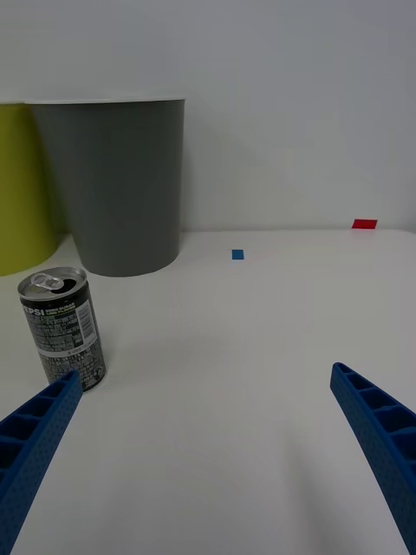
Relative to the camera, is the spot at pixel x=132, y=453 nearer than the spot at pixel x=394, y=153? yes
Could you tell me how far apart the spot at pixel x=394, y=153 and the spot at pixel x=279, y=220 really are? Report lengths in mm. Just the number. 221
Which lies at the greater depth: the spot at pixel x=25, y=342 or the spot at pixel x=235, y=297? spot at pixel x=235, y=297
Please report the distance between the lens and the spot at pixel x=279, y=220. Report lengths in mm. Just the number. 639
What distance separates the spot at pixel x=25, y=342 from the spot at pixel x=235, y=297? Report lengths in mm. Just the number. 251
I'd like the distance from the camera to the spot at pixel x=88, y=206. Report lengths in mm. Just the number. 437
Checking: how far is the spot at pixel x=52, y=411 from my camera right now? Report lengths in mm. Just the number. 114
